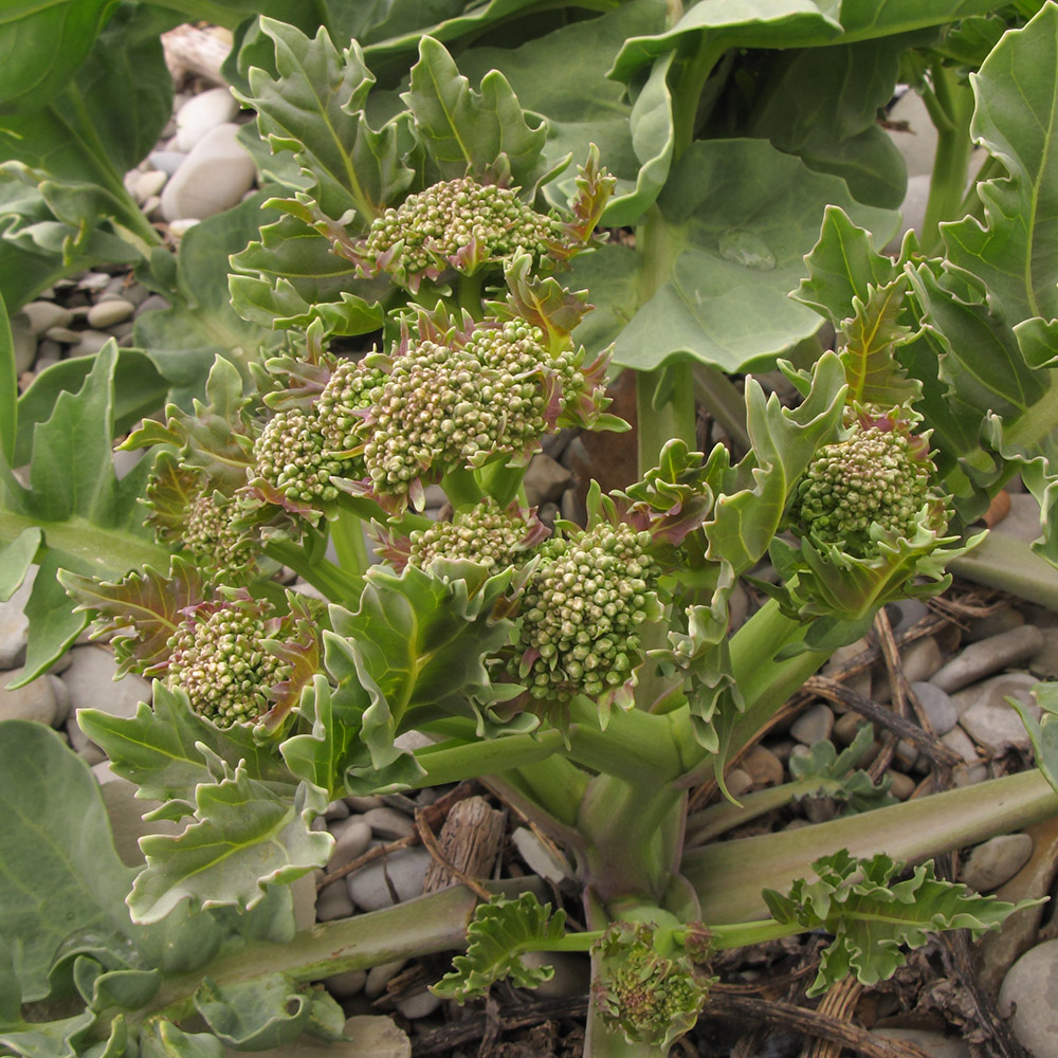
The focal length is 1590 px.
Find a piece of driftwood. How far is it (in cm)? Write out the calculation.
Location: (466, 844)
Endpoints: (435, 892), (490, 805)
Apparent size = √((490 − 435)² + (892 − 805)²) = 103 px
True size ≈ 5.0 cm
Distance = focal length × true size / apparent size = 1590 × 5.0 / 103 = 77.2 cm
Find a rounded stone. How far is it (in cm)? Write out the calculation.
Location: (210, 177)
Endpoints: (170, 219), (240, 144)
Apparent size = √((240 − 170)² + (219 − 144)²) = 103 px
True size ≈ 6.9 cm
Distance = focal length × true size / apparent size = 1590 × 6.9 / 103 = 106.5 cm
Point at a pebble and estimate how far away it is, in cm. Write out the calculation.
Location: (988, 657)
Endpoints: (931, 682), (1041, 632)
Apparent size = √((1041 − 931)² + (682 − 632)²) = 121 px
True size ≈ 6.4 cm
Distance = focal length × true size / apparent size = 1590 × 6.4 / 121 = 84.1 cm
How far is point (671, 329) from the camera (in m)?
0.753
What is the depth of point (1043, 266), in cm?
64.8
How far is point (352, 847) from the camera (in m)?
0.801
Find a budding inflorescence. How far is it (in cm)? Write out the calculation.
Location: (456, 230)
Endpoints: (363, 247), (555, 221)
Apparent size = √((555 − 363)² + (247 − 221)²) = 194 px
True size ≈ 7.8 cm
Distance = focal length × true size / apparent size = 1590 × 7.8 / 194 = 63.9 cm
